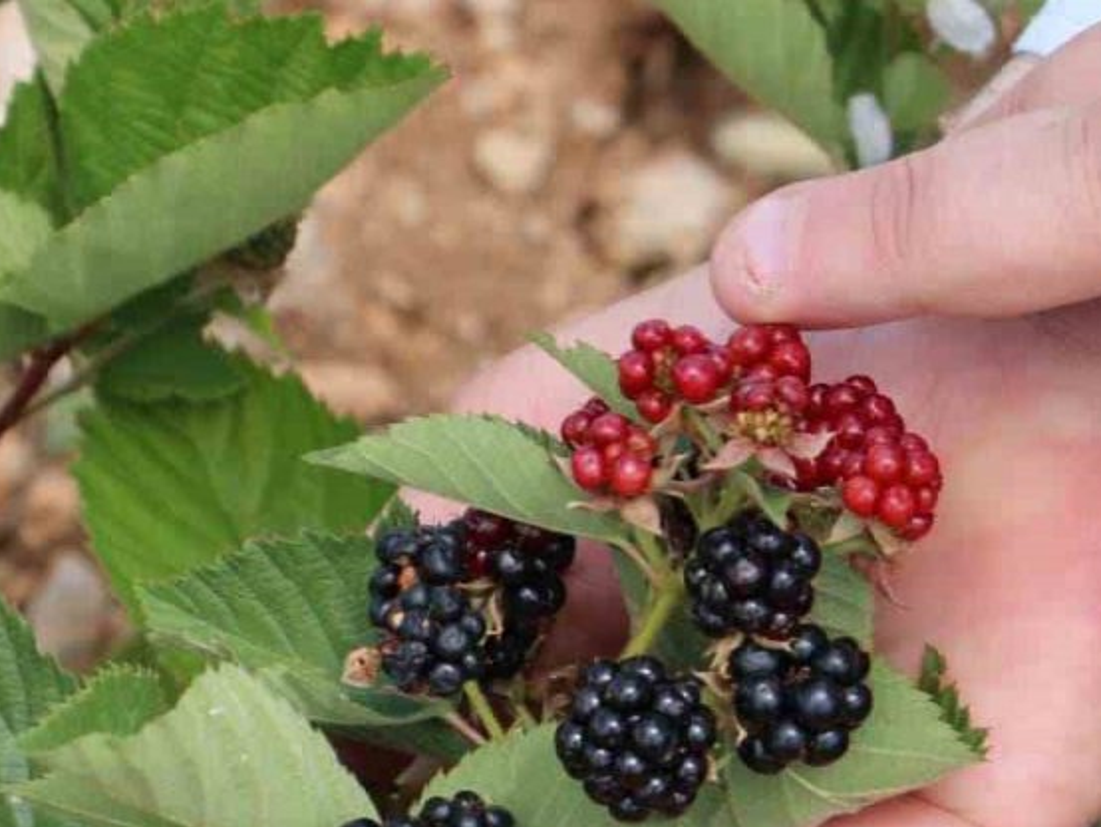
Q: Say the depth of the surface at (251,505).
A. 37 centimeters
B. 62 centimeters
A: B. 62 centimeters
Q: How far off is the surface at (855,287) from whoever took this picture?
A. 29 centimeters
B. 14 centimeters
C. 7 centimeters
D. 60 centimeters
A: D. 60 centimeters
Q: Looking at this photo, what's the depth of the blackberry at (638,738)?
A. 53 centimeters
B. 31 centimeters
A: A. 53 centimeters
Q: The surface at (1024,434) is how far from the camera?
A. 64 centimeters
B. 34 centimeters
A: A. 64 centimeters
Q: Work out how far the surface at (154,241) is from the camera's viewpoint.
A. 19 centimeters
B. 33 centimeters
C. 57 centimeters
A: C. 57 centimeters
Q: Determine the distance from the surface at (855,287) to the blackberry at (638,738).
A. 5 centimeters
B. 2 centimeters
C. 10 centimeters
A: C. 10 centimeters
